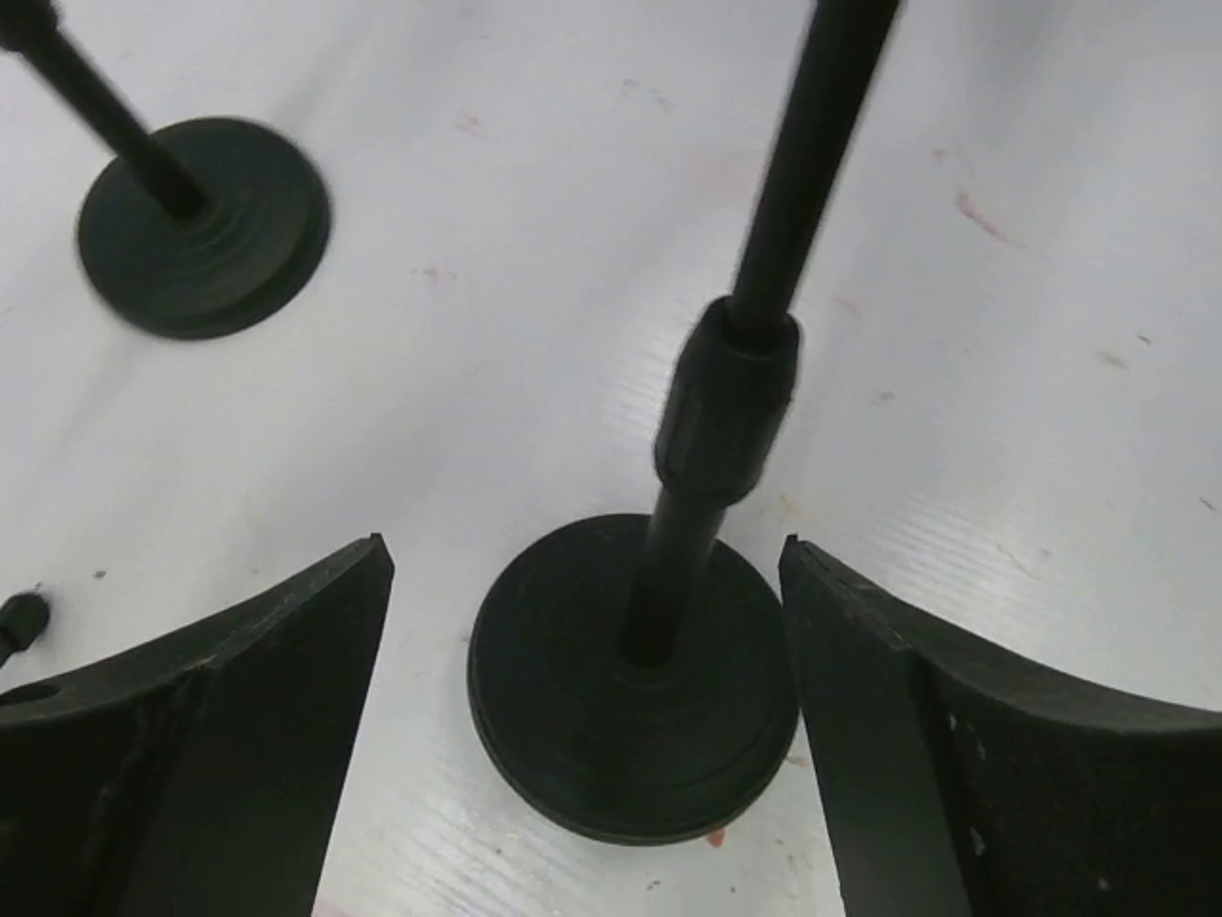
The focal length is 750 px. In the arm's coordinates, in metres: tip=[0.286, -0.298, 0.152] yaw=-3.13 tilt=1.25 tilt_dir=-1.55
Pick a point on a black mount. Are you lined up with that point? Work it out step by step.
Black mount: pixel (634, 702)
Spot straight below the gripper: (615, 645)
Offset right in the image: about 0.006 m
Offset up in the image: about -0.018 m
Image right, in the arm's axes = (cos(yaw), sin(yaw)) = (cos(-3.13), sin(-3.13)) = (-1.000, -0.012)
Image up, in the arm's axes = (-sin(yaw), cos(yaw)) = (0.012, -1.000)
Move = offset right * image right + offset up * image up = 0.006 * (-1.000, -0.012) + (-0.018) * (0.012, -1.000) = (-0.006, 0.018) m
New position = tip + move = (0.286, -0.298) + (-0.006, 0.018) = (0.280, -0.280) m
Length of the move = sqrt((-0.006)^2 + 0.018^2) = 0.019 m
Lined up (within 0.02 m)? 0.019 < 0.02, so yes
